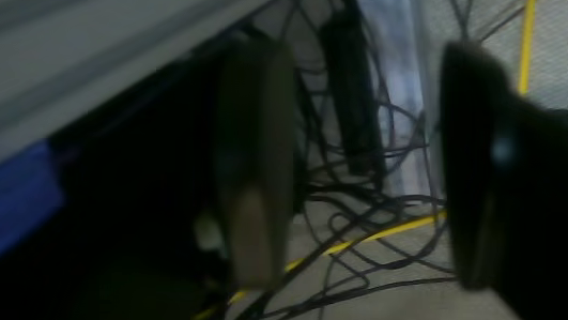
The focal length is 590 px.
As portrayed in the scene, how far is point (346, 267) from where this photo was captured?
0.800 m

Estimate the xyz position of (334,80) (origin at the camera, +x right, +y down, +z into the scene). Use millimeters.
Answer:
(57, -87, 634)

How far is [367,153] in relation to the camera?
668mm

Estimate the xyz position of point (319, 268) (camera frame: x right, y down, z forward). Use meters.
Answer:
(0.052, 0.147, 0.819)

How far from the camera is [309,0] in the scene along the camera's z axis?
24.49 inches

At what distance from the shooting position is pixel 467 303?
749 millimetres

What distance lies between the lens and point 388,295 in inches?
31.35

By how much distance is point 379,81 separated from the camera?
2.075 ft

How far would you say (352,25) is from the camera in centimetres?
59.8

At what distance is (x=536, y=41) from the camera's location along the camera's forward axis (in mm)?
561

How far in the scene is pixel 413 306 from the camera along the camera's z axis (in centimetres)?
78.9
